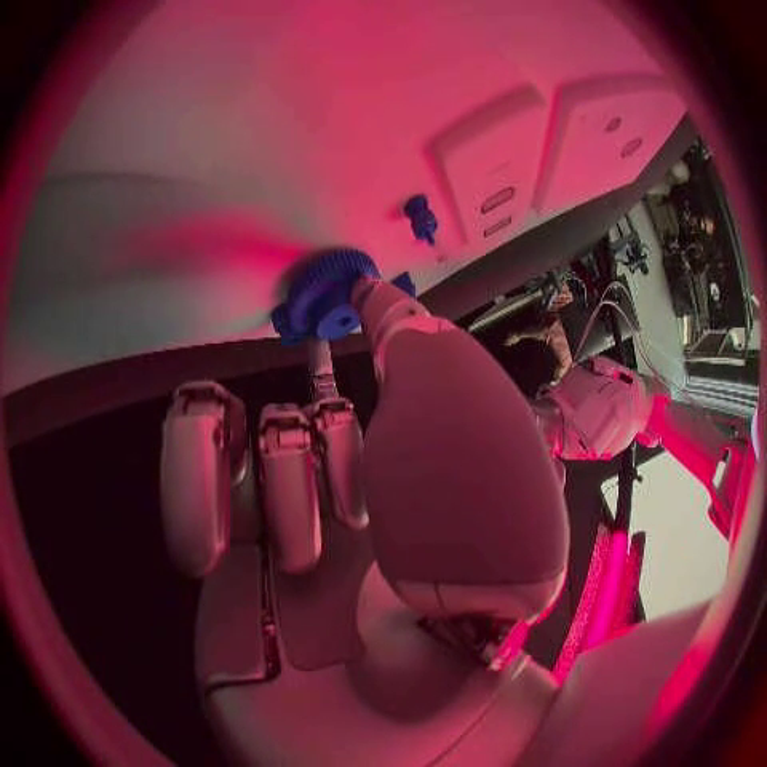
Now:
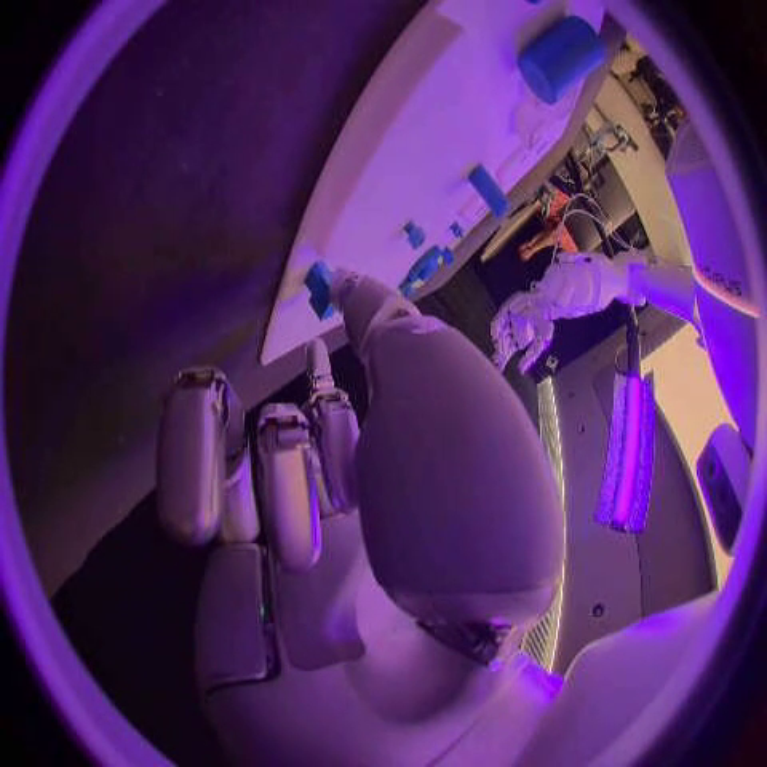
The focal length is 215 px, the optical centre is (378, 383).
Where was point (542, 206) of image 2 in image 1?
[542, 299]
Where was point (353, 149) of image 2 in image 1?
out of view
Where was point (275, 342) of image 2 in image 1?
out of view
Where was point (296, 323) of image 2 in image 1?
out of view
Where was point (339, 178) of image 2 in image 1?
out of view
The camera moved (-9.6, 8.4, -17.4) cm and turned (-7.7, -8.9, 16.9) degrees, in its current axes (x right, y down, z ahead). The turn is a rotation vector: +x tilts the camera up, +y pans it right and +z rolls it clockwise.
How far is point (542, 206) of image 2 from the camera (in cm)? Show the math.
Same point in image 1: (542, 299)
Lens distortion: too large to triangulate
Estimated depth ≈ 101.7 cm
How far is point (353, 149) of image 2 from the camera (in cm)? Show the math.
Same point in image 1: out of view, so can't triangulate
Estimated depth ≈ 7.0 cm
